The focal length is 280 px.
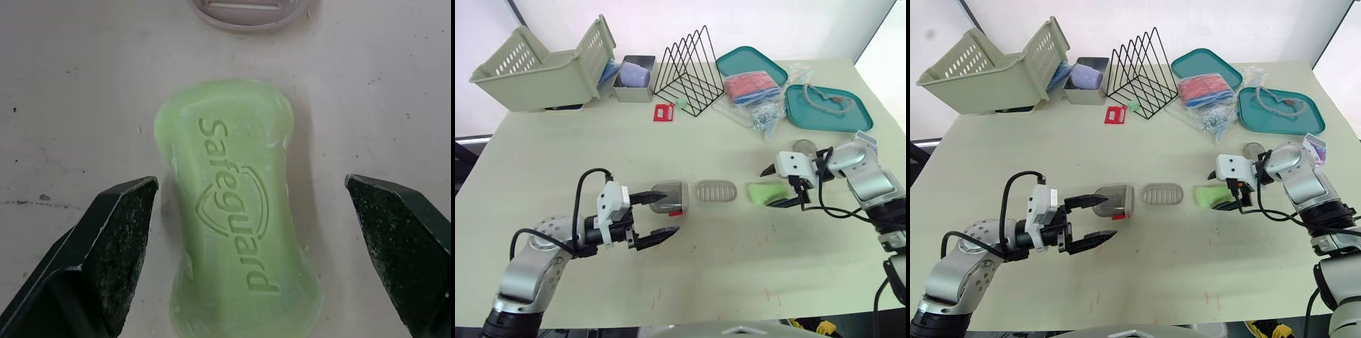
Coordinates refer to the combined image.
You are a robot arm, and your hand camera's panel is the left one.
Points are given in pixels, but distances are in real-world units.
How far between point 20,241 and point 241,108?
94 millimetres

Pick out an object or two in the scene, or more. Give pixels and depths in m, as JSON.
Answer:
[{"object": "soap bar", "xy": [236, 211], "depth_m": 0.084}]

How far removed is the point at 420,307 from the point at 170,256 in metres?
0.076

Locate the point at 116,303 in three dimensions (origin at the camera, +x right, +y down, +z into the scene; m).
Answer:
(-0.027, 0.033, 0.067)

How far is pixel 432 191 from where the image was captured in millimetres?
112

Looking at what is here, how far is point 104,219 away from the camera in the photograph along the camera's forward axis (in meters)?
0.065

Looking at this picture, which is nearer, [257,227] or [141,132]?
[257,227]

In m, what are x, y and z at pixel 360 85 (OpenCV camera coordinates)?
(0.058, -0.037, 0.120)

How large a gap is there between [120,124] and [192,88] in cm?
3.5

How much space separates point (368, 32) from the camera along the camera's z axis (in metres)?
0.125

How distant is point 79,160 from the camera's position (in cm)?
10.7

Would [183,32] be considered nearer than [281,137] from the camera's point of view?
No

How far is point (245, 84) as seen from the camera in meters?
0.096

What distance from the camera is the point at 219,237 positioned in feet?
0.270

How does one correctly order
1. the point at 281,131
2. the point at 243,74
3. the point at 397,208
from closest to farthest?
the point at 397,208, the point at 281,131, the point at 243,74

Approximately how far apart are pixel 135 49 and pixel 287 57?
66mm

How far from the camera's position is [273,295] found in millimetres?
81

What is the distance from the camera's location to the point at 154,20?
120 millimetres
